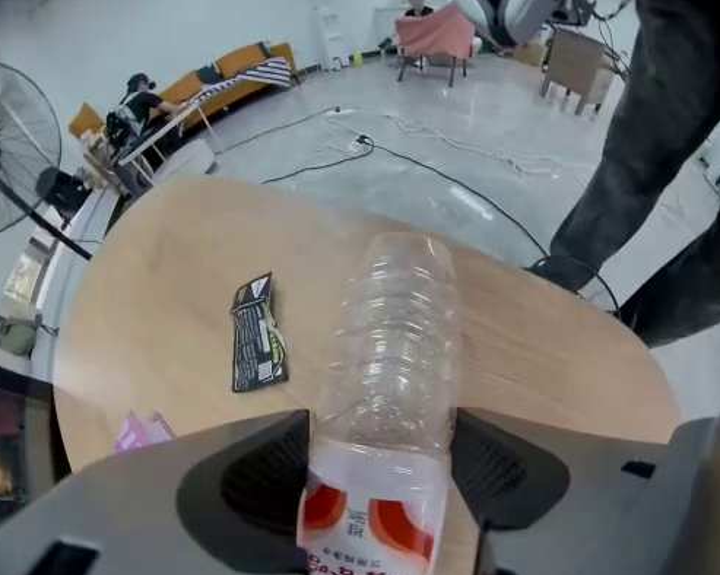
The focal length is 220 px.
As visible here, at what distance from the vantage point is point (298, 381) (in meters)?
0.140

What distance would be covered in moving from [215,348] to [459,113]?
178.1cm

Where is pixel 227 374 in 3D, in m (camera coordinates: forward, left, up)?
(0.151, 0.104, -0.065)

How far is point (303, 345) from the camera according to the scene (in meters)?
0.152

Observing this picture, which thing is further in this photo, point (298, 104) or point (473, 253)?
point (298, 104)

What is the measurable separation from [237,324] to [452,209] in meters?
0.834

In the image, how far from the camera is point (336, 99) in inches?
60.83

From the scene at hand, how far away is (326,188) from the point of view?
0.947 metres

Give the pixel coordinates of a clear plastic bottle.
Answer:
(387,352)

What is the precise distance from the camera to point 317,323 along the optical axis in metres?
0.158

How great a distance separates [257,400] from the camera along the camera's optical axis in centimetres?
13.8

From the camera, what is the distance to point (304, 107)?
1.571 meters

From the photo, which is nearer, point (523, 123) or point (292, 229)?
point (292, 229)

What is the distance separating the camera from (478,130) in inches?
41.64

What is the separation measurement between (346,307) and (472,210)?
2.674 ft

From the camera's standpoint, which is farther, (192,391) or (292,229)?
(292,229)

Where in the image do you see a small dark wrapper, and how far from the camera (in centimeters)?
[257,333], 15.4 centimeters

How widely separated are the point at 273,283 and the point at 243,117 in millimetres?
2566

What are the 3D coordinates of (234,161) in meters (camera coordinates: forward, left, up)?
(1.290, 0.845, 0.846)

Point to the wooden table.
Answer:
[168,264]
